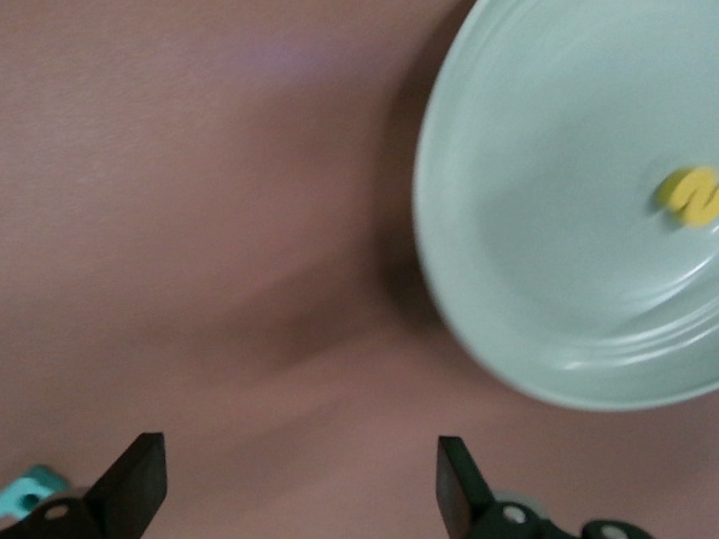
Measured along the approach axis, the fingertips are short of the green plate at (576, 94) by 27 mm.
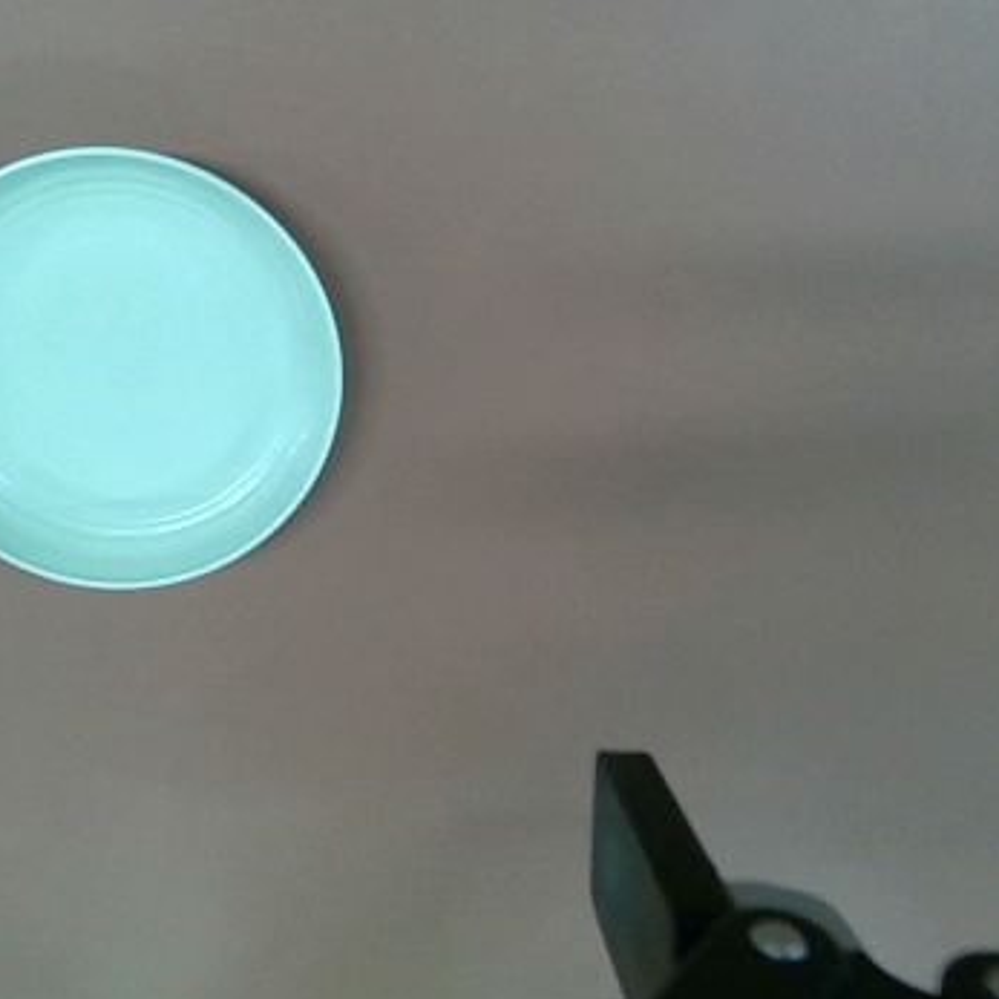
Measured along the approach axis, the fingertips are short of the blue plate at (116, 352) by 342 mm.
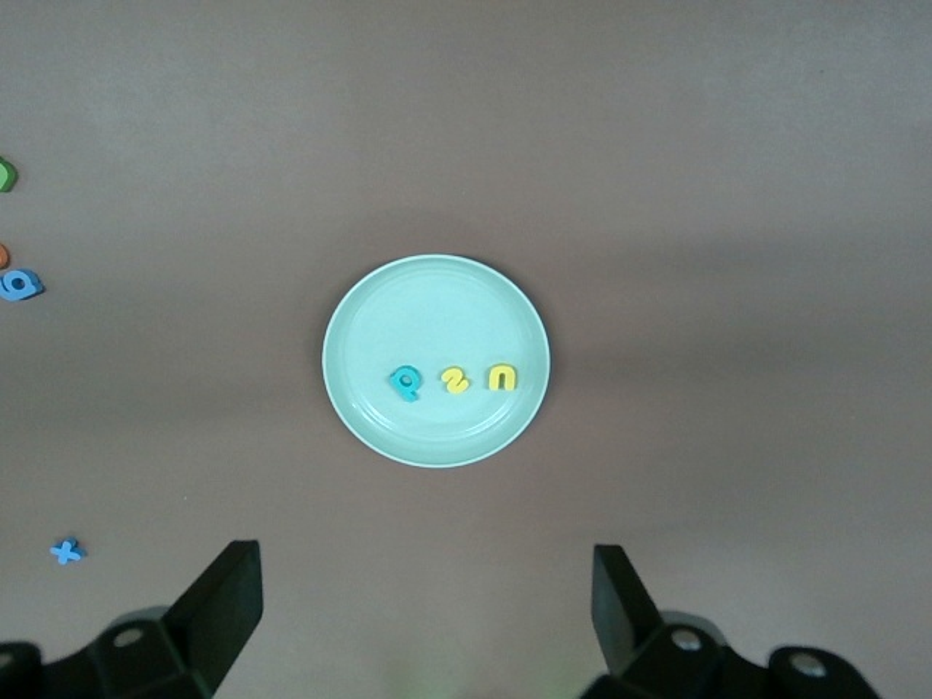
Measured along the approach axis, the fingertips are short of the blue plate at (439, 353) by 353 mm.
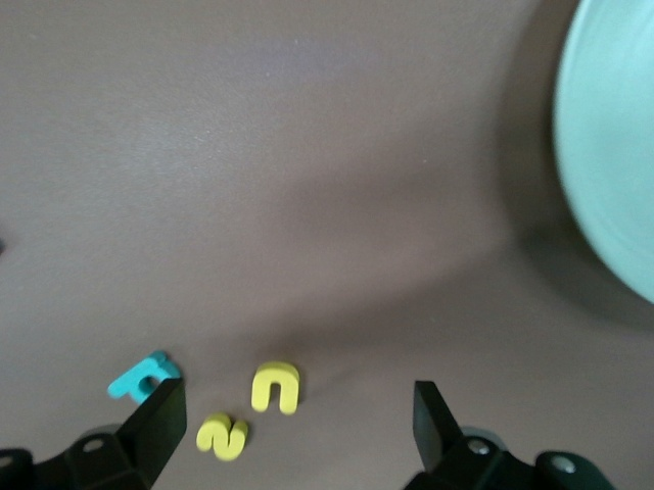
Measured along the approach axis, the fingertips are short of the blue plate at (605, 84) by 20 mm.
